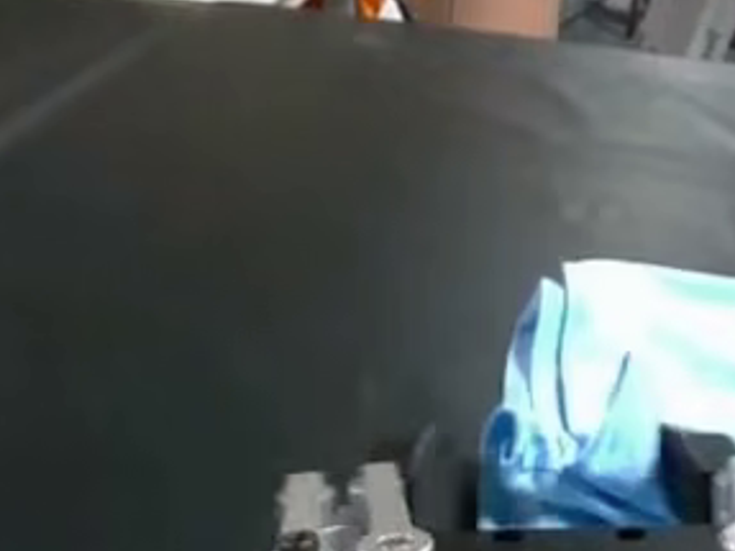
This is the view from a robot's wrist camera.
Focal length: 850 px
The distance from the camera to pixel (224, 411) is 25.4 centimetres.
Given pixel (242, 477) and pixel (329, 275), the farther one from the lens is pixel (329, 275).
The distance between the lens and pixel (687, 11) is 247.3 centimetres.
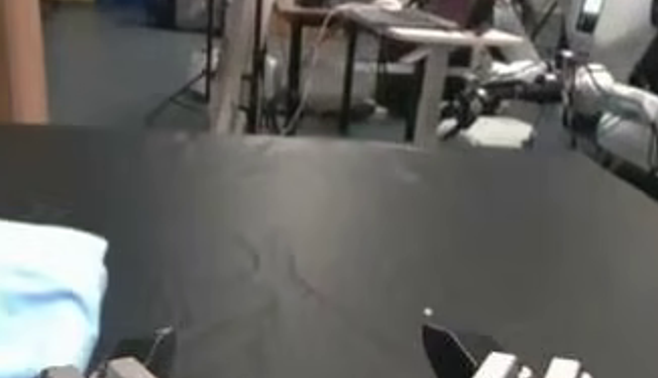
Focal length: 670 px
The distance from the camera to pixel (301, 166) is 71.5 centimetres.
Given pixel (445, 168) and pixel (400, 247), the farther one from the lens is pixel (445, 168).
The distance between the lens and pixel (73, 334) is 36.6 centimetres.
